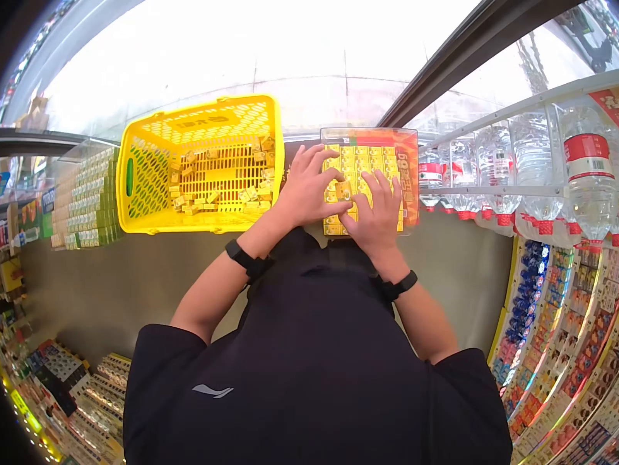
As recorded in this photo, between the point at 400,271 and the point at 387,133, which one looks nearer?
the point at 400,271

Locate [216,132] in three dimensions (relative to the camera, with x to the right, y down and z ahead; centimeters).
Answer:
(-28.5, -30.1, 63.5)

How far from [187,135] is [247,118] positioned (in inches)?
9.13

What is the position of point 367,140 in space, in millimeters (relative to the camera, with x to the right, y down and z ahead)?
(170, -279, 667)

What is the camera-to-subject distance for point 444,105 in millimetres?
1101

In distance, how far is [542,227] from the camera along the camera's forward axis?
1.325 feet

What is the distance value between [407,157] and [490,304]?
169.1cm

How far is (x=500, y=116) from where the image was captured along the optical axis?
45.3 cm

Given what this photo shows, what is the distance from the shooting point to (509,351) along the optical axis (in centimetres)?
113.0

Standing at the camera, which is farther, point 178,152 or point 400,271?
point 178,152

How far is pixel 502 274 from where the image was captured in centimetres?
138.6

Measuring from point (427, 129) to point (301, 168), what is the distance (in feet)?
3.924

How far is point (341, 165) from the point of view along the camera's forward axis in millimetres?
641

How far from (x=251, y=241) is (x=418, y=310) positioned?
0.988 ft

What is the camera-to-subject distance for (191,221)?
2.262ft

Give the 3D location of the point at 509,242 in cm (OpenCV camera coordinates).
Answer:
(144.6, 5.8, 127.6)

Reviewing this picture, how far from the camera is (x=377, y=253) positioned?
407mm

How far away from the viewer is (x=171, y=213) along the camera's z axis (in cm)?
69.0

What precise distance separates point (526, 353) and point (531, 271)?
1.957 ft

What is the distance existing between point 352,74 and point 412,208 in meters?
1.066
